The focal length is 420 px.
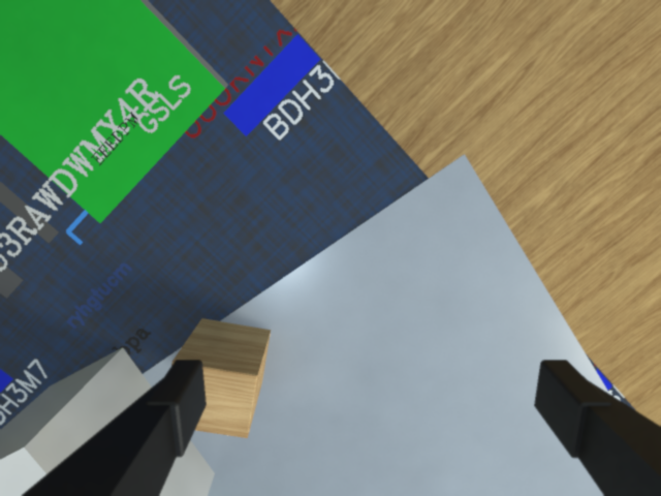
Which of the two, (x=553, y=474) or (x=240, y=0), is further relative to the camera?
(x=553, y=474)

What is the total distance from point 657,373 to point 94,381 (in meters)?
1.33

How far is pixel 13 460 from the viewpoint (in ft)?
0.53

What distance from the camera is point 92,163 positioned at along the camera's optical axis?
0.699 feet

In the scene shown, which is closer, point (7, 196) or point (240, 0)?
point (240, 0)

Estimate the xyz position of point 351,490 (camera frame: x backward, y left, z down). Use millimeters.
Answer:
(-262, -13, 150)

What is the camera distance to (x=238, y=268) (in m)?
0.23

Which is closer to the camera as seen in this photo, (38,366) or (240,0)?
(240,0)

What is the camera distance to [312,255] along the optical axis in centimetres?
22.6

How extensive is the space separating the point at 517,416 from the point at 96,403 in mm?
230

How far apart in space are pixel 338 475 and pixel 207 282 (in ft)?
0.47

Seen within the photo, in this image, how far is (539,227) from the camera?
3.266 ft

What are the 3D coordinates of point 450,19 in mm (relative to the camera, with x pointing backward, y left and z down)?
(-884, -252, -479)

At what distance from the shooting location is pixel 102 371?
21.4cm

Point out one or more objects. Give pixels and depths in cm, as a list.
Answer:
- block (228,373): 18.8 cm

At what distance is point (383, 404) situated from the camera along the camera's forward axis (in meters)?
0.25

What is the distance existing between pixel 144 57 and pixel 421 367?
217 millimetres

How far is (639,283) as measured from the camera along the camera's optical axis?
1.03 meters
